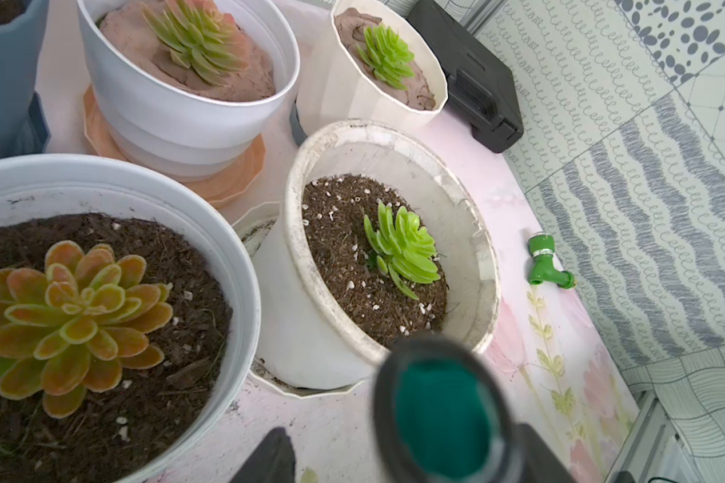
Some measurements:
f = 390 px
- depth reading for the orange succulent at pixel <66, 305>: 0.143 m
- the orange succulent at pixel <66, 305> sideways distance from gripper: Left 0.125 m
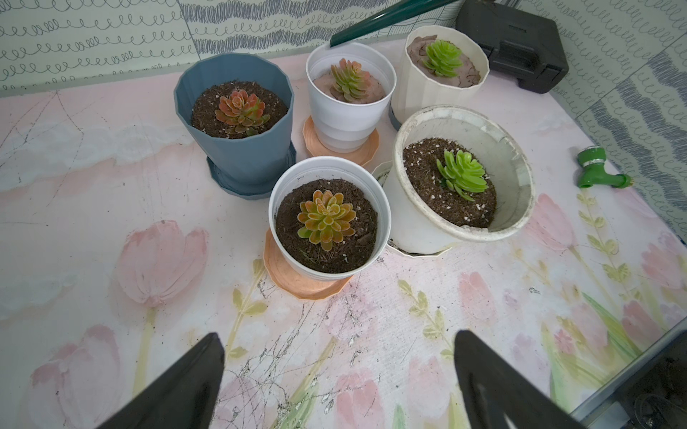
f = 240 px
- depth reading for the large white pot at pixel <409, 218>: 0.279 m
- the blue pot at pixel <241, 155> sideways distance from gripper: Left 0.116 m
